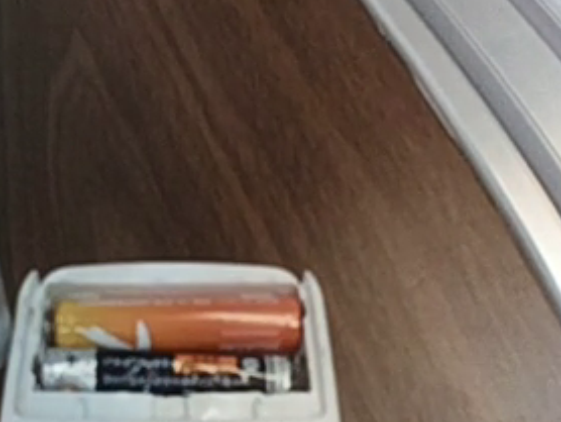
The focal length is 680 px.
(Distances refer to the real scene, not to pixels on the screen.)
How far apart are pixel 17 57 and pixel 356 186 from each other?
11.4cm

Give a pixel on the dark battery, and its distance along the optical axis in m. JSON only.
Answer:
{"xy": [162, 370], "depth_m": 0.107}

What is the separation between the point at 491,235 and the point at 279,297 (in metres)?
0.056

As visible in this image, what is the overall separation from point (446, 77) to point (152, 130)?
79 millimetres

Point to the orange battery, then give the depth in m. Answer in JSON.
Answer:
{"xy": [174, 320], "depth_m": 0.113}

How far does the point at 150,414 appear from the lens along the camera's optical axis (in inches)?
3.89

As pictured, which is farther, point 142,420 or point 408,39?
point 408,39

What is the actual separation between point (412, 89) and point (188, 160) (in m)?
0.061

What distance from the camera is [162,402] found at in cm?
10.1

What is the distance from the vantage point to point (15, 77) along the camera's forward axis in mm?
191

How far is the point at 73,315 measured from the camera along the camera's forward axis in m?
0.111

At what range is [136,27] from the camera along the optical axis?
198 millimetres

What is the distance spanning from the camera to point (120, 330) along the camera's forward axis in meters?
0.111

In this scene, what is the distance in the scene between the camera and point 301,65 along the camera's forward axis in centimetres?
18.2

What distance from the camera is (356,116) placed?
17.0 cm

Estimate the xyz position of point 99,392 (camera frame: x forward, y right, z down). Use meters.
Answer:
(0.100, -0.028, 0.028)

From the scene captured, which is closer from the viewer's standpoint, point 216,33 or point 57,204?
point 57,204

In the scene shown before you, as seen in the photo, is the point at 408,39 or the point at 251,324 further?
the point at 408,39

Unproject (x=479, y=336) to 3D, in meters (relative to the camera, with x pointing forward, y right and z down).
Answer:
(0.135, 0.041, 0.025)
